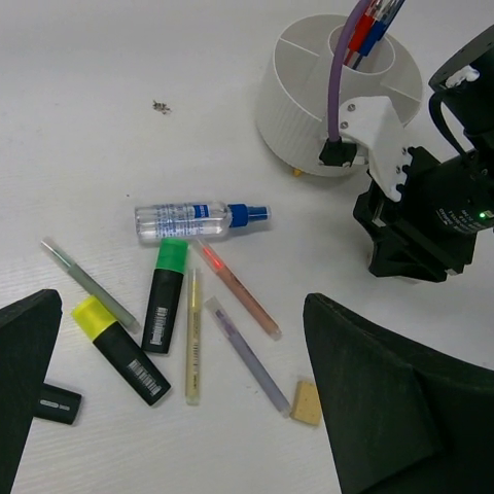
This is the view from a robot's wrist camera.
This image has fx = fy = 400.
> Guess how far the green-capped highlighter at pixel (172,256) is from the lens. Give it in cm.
36.9 cm.
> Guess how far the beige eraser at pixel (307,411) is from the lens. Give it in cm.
33.7 cm.
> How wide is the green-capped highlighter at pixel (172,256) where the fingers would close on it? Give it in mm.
25 mm.
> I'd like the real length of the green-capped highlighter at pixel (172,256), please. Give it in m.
0.104 m.
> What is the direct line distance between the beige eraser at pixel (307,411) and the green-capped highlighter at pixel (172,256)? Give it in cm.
17.6 cm.
